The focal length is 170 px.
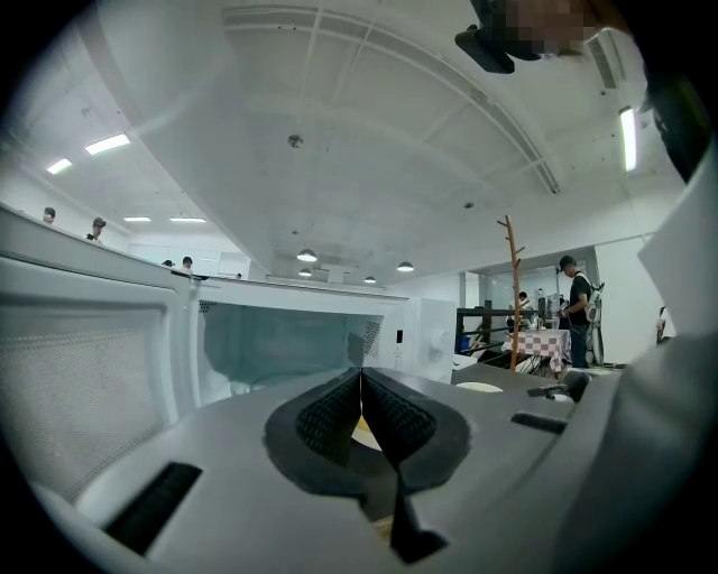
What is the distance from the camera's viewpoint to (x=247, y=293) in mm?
201

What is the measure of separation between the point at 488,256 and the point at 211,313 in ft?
15.977

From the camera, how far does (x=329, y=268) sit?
6796 millimetres

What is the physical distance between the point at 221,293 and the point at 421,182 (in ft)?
12.497

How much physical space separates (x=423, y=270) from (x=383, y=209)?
2.615 metres

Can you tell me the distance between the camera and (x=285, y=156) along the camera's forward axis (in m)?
2.399

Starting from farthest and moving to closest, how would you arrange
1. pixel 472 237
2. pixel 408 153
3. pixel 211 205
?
pixel 472 237 → pixel 408 153 → pixel 211 205

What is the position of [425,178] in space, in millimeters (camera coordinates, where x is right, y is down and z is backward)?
(1335, -2162, -2887)

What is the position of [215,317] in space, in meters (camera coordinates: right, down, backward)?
(-0.253, 0.054, -0.249)

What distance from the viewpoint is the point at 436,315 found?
0.903ft

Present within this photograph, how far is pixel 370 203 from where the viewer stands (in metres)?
3.740

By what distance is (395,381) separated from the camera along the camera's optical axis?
84mm

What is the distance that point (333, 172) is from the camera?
2.860m

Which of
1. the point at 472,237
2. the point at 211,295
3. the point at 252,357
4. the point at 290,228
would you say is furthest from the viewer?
the point at 290,228

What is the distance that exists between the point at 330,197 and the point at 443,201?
2.596 meters

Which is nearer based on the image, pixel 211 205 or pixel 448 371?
pixel 448 371

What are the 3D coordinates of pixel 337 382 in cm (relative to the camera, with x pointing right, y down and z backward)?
(-1.1, 5.1, -8.4)

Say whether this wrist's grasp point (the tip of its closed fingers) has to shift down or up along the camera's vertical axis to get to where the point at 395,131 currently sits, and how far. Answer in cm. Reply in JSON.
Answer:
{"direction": "up", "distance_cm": 243.2}

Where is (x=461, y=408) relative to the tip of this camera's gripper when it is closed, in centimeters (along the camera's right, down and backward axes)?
(3.4, -0.5, 5.6)

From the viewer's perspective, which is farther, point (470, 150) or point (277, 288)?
point (470, 150)

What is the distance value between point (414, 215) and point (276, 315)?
4.427 meters

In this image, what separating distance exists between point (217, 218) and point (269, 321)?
110.78 inches

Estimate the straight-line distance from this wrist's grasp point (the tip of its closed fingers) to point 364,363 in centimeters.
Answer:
24.2

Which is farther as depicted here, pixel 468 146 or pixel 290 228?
pixel 290 228

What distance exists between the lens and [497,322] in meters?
3.328

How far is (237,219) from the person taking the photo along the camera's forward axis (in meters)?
2.633

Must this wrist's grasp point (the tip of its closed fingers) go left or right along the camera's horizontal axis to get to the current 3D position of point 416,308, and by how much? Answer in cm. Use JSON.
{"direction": "right", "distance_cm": 8.8}
